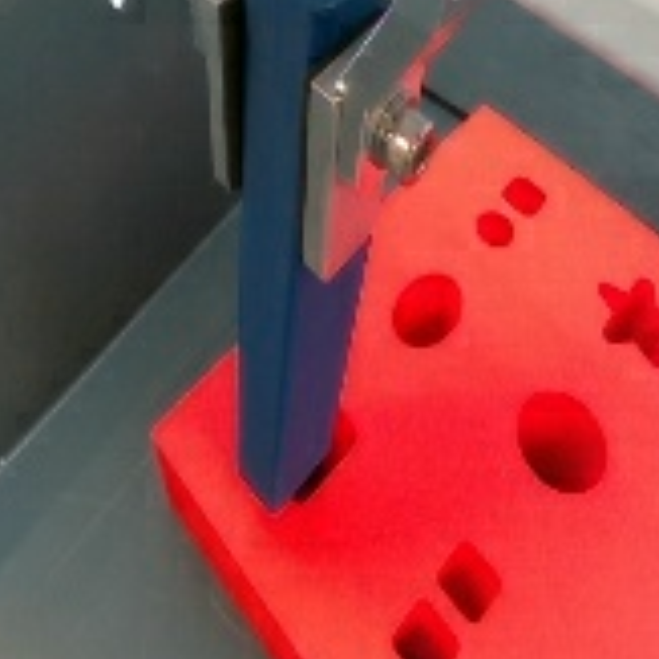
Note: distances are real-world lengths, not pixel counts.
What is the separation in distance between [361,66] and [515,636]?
6.81 inches

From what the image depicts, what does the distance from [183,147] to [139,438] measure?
0.121 m

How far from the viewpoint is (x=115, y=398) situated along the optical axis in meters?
0.317

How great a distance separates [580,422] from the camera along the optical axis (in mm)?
278

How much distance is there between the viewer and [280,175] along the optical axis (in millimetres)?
139

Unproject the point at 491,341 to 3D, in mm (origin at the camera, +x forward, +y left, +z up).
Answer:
(286, -70, -4)

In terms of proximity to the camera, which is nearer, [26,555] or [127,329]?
[26,555]

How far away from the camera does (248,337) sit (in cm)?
18.2

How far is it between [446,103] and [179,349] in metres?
0.222

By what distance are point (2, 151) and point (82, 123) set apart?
0.132 feet

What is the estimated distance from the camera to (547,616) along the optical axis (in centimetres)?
23.4

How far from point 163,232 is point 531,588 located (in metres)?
0.224

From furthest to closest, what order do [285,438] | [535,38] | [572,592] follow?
1. [535,38]
2. [572,592]
3. [285,438]

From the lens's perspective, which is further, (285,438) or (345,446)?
(345,446)

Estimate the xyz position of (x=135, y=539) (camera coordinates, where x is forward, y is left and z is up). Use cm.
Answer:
(28.5, 9.0, -7.3)

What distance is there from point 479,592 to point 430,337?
0.346ft

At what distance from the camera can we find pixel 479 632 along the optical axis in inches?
9.03

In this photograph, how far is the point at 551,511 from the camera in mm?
252

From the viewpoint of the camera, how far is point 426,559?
0.787ft

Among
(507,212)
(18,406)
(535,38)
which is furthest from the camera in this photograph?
(535,38)

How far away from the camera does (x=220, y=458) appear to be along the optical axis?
0.831 ft

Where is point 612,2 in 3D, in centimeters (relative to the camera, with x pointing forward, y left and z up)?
(6.8, -2.9, 2.5)

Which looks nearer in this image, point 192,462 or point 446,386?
point 192,462
